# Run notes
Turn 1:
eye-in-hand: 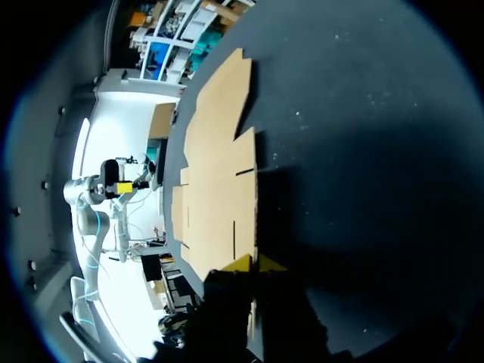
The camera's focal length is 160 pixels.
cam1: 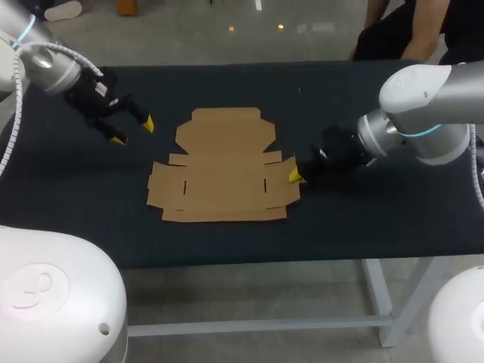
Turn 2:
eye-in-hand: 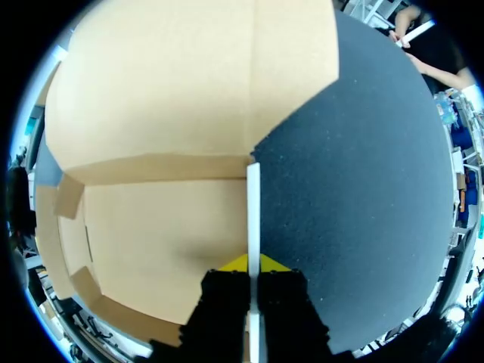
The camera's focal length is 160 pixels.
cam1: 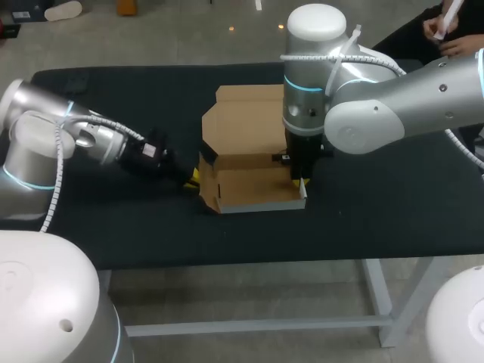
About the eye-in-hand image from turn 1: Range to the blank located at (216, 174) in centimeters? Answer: ~19.6 cm
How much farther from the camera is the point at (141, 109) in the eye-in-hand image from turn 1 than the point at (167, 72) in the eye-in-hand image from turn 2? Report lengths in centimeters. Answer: 226.2 cm
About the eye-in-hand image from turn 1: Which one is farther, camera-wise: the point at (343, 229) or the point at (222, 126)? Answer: the point at (222, 126)
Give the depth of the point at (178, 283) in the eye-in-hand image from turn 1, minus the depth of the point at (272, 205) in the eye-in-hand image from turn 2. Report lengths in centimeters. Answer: 210.2 cm
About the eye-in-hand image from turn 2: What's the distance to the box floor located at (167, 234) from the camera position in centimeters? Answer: ~10.6 cm
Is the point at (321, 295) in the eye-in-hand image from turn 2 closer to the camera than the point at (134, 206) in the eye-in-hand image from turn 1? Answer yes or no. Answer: yes
